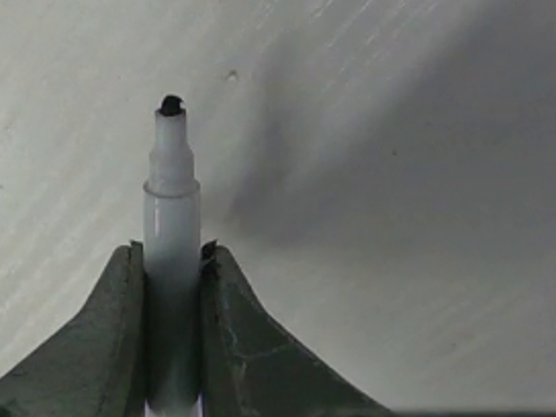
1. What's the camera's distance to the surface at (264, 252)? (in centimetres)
15.4 centimetres
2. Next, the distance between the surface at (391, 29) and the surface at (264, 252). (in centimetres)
5.0 centimetres
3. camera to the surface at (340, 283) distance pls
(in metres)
0.154 metres
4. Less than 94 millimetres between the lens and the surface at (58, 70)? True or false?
false
